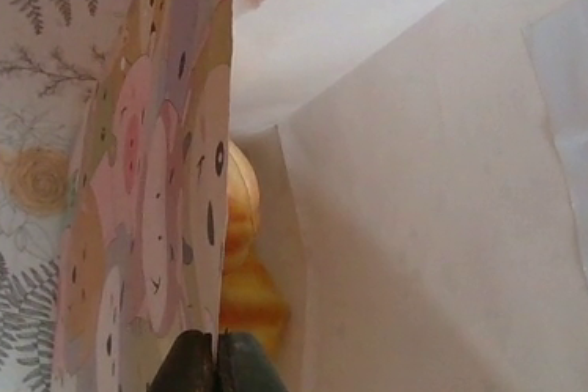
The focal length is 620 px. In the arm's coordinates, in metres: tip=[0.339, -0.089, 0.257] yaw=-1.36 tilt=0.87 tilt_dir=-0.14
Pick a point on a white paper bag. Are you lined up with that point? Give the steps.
White paper bag: pixel (396, 103)
Going straight down, the gripper lands at: (32, 366)
Offset right in the image ≈ 0.146 m
Offset up in the image ≈ 0.118 m
Image right, in the arm's axes = (cos(yaw), sin(yaw)) = (cos(-1.36), sin(-1.36)) = (0.209, -0.978)
Image up, in the arm's axes = (-sin(yaw), cos(yaw)) = (0.978, 0.209)
Move = offset right · image right + offset up · image up = 0.146 · (0.209, -0.978) + 0.118 · (0.978, 0.209) = (0.146, -0.118) m
Goal = tip + move = (0.339, -0.089) + (0.146, -0.118) = (0.485, -0.207) m
Length of the move = √(0.146² + (-0.118)²) = 0.188 m
Lined up (within 0.02 m)? 0.188 ≥ 0.02, so no
